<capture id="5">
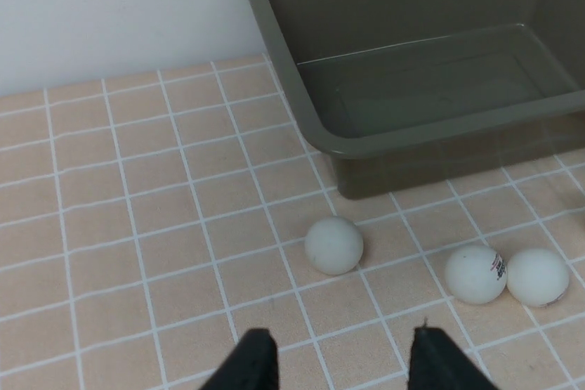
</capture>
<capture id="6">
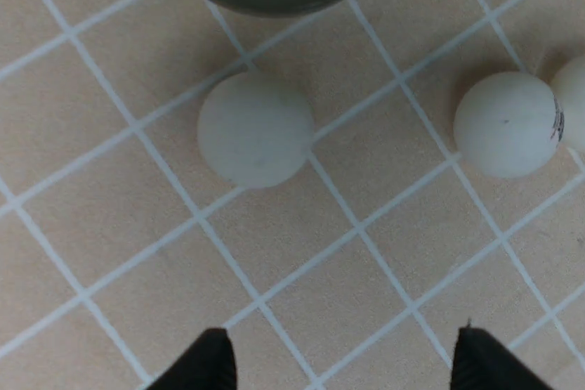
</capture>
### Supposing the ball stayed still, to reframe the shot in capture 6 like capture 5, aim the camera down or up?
up

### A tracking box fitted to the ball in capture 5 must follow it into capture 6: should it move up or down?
up

